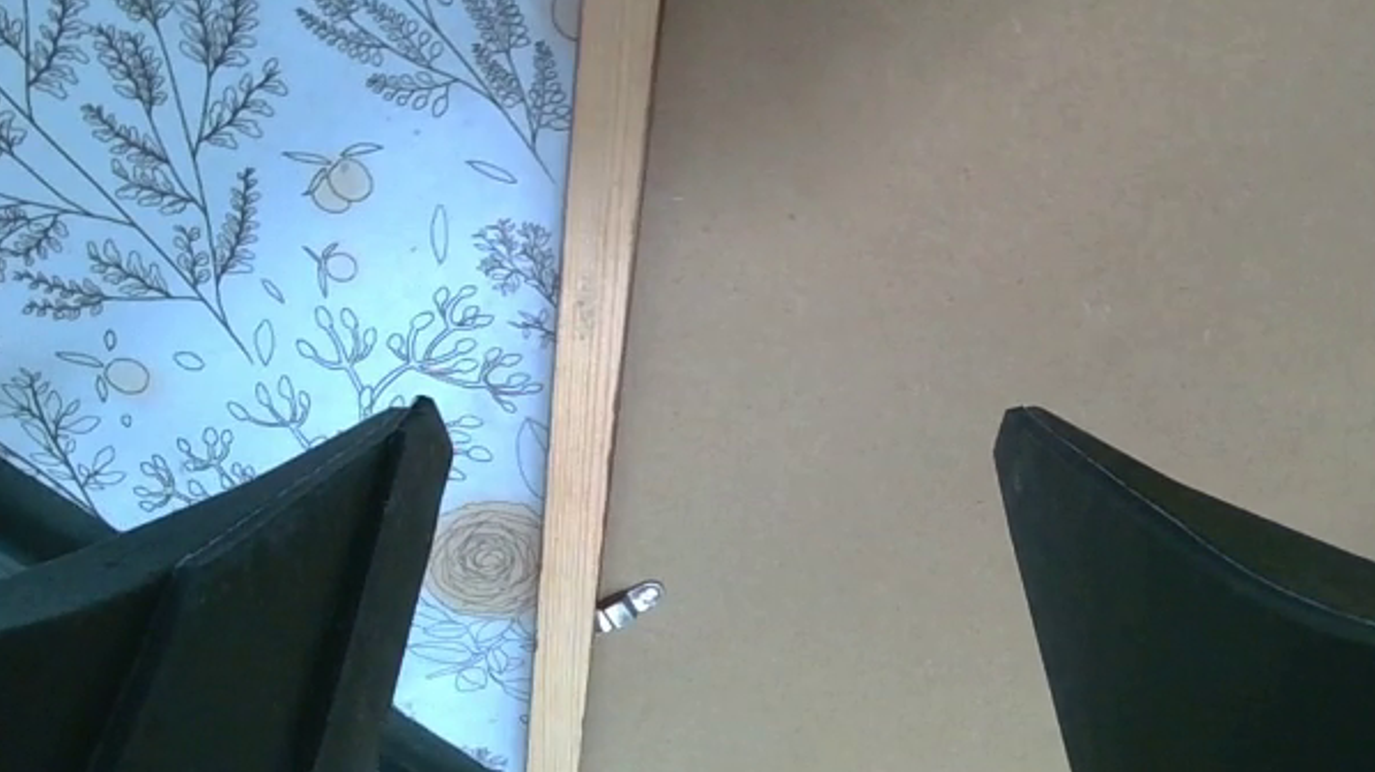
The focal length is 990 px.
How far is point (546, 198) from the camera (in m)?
0.218
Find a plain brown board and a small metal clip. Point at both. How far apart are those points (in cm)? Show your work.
Plain brown board: at (1178, 141), depth ≈ 23.8 cm
Small metal clip: at (638, 600), depth ≈ 26.0 cm
Gap in the image plane ≈ 17.8 cm
Depth gap = 26.0 - 23.8 = 2.2 cm
Total distance = sqrt(gap in the image plane^2 + depth gap^2) = sqrt(17.8^2 + 2.2^2) = 17.9 cm
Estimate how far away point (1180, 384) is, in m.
0.259
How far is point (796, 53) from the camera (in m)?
0.214
